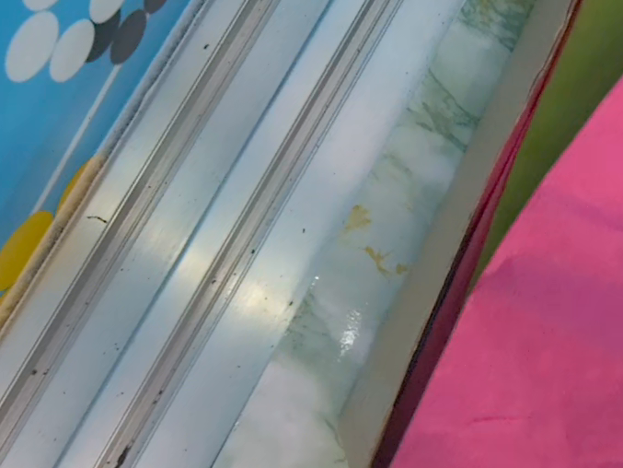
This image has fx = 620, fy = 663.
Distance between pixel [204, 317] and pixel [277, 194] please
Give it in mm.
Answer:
44 millimeters.
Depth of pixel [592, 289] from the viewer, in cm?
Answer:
13.1 centimeters.
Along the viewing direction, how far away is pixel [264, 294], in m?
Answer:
0.206 meters.
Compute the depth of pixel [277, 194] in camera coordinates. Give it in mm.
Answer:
213 millimeters.
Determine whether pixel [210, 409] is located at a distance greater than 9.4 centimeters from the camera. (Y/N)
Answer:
Y.
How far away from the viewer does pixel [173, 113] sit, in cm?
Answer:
24.4 centimeters.
